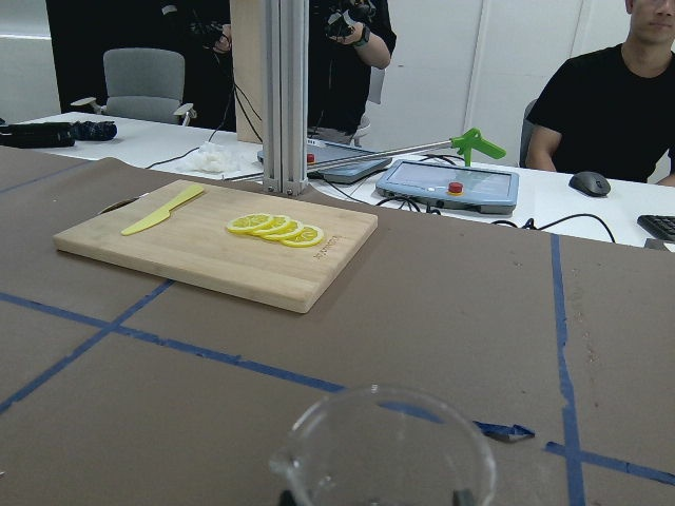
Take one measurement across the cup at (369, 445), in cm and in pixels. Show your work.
Actual size ≈ 14.2 cm
Edge pixels: (284, 445), (487, 445)
Size in pixels = 487 − 284 = 203 px
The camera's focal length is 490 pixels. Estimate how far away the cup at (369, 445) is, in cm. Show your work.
Depth = focal length × actual size ÷ size in pixels = 490 × 14.2 ÷ 203 = 34.3 cm
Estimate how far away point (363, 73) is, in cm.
170.5
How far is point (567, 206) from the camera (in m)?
1.062
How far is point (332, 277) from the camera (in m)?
0.528
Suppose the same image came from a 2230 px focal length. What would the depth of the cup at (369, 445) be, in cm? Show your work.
Depth = focal length × actual size ÷ size in pixels = 2230 × 14.2 ÷ 203 = 156.0 cm
